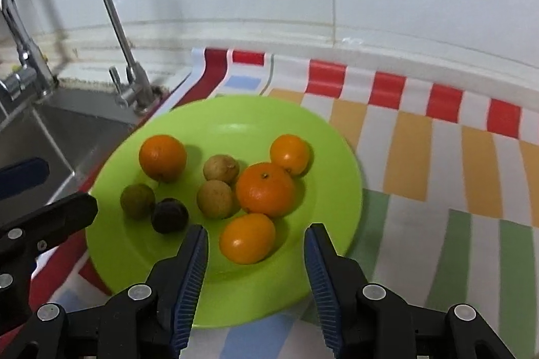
the yellow-green fruit at <215, 196> grip opening: 27 millimeters.
the dark fruit at <169, 217> depth from viewpoint: 216 millimeters.
farther from viewpoint the green fruit at <138, 196> vs the tap at <138, 90>: The tap.
estimated depth of the plate at <241, 127>: 295 millimeters.
